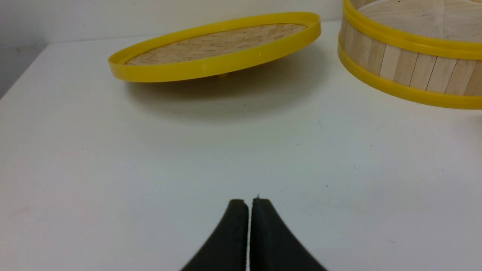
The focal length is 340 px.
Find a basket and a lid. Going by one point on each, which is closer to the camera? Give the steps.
Basket: at (403, 72), depth ≈ 34.1 cm
Lid: at (215, 49), depth ≈ 44.0 cm
Comparison: 34.1 < 44.0
Answer: basket
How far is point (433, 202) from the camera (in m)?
0.251
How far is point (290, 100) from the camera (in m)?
0.359
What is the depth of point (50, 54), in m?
0.465
